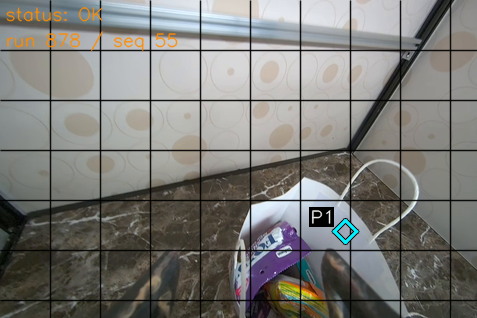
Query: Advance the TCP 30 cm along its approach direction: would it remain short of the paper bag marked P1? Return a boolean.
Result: False
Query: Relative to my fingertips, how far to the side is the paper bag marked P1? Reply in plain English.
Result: With respect to the gripper tips, the lateral displacement of the paper bag marked P1 is 14.7 cm right.
